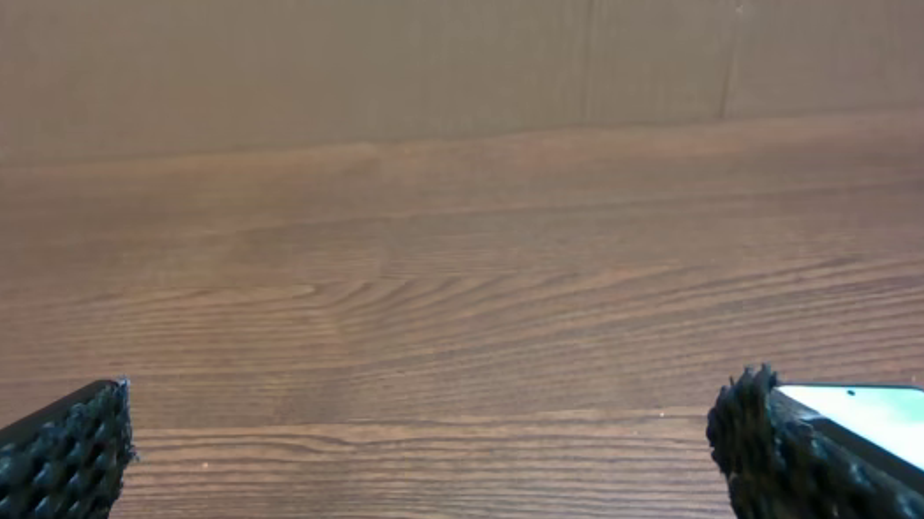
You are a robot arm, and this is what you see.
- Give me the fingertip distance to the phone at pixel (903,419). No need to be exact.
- Around 30 cm
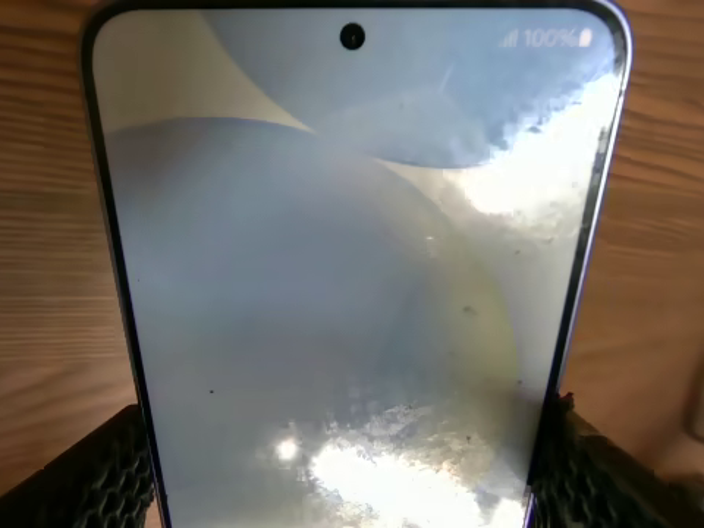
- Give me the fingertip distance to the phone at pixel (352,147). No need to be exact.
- Around 6 cm
